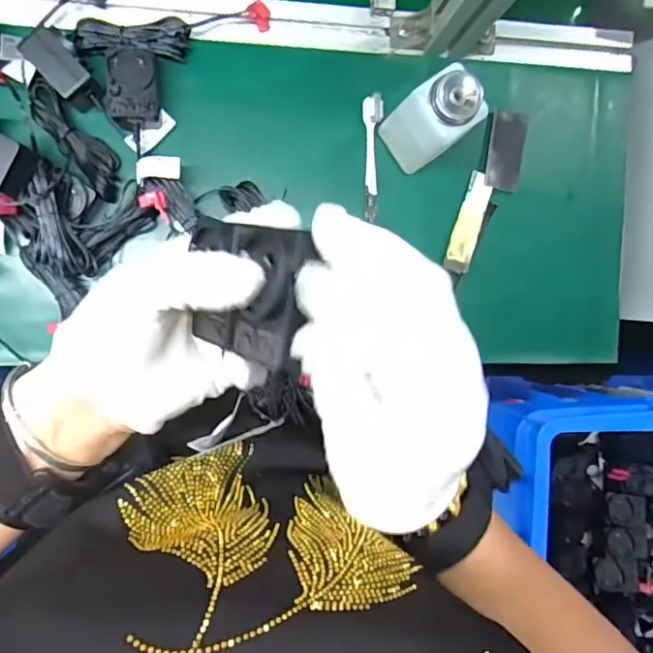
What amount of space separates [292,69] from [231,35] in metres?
0.060

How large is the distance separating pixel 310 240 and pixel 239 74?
350mm

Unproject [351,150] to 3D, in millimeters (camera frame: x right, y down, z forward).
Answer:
(23, -165, 507)

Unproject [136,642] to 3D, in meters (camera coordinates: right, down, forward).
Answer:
(-0.058, 0.096, 0.165)

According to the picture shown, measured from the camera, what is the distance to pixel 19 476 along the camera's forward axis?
248 mm

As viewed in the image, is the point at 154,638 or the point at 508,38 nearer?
the point at 154,638

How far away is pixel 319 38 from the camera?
0.499m

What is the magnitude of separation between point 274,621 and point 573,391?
617mm

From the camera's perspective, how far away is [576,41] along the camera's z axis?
521mm

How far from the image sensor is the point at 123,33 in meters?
0.456

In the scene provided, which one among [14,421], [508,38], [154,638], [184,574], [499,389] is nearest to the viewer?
[154,638]

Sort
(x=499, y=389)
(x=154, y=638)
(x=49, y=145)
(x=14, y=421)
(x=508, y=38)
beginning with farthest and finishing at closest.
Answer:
(x=499, y=389) > (x=508, y=38) > (x=49, y=145) > (x=14, y=421) > (x=154, y=638)

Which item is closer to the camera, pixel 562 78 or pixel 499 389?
pixel 562 78

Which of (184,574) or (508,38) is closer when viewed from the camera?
(184,574)

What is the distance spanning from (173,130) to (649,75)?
51.5cm

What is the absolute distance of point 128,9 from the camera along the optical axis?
1.571 ft

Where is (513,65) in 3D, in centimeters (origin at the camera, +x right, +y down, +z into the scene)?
(18.3, -25.4, 52.6)

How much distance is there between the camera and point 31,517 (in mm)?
257

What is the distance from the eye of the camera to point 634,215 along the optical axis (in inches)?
25.23

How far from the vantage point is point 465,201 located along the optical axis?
0.525m

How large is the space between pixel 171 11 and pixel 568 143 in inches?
15.44

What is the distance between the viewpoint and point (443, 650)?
0.619ft

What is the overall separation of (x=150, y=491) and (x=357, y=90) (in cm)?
40.6
